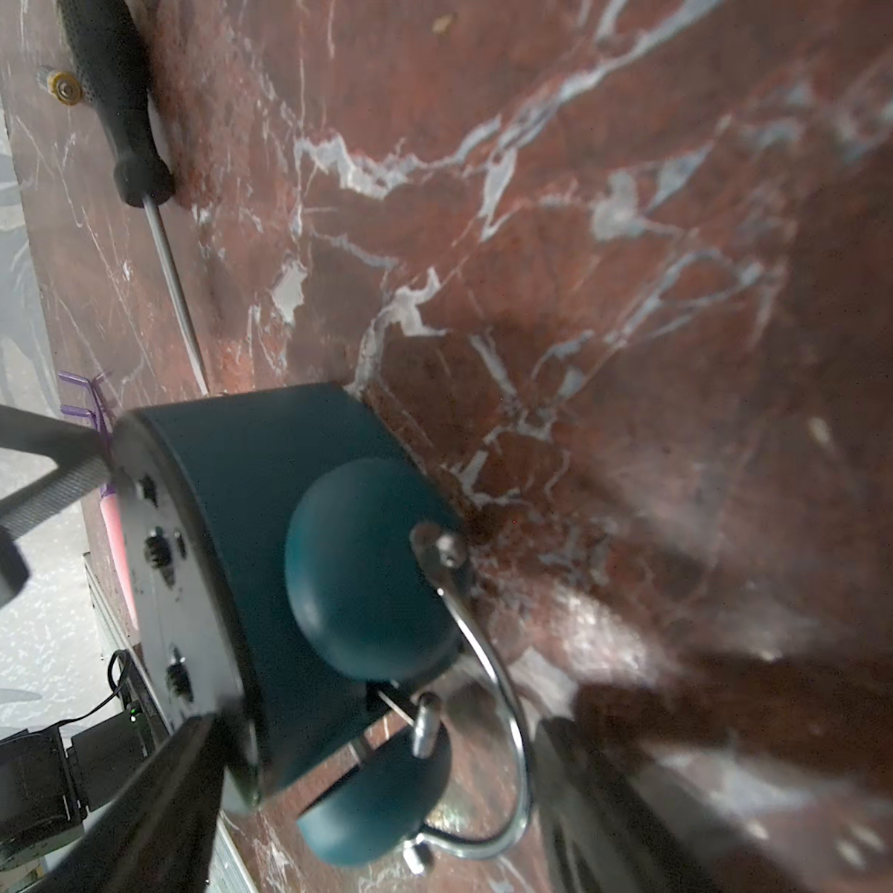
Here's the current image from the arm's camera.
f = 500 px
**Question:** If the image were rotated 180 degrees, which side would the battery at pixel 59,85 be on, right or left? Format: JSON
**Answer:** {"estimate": "right"}

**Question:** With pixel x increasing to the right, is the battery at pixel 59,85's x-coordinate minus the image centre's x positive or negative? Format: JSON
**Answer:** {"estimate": "negative"}

